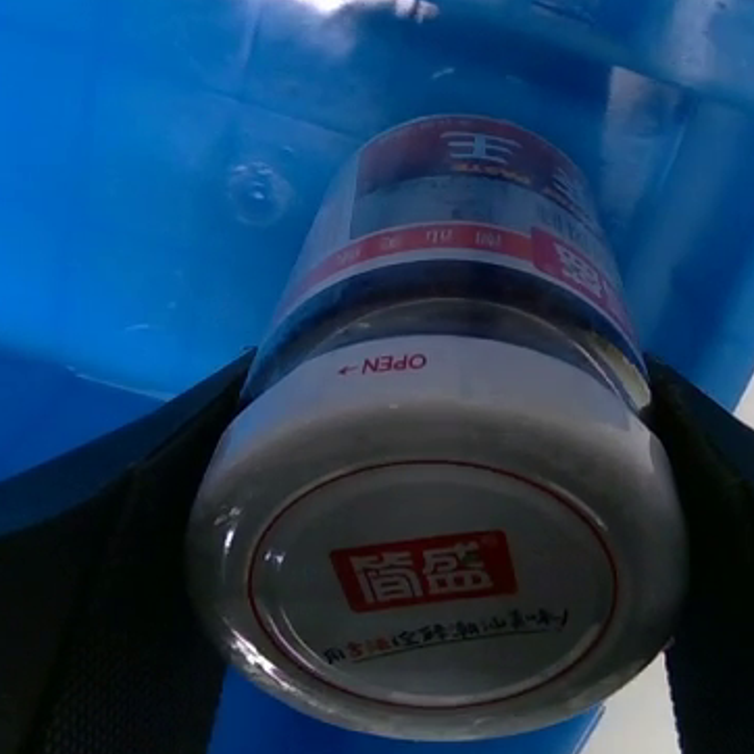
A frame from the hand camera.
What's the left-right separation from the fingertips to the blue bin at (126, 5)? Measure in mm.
78 mm left.

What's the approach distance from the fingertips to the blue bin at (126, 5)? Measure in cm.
8.3 cm.

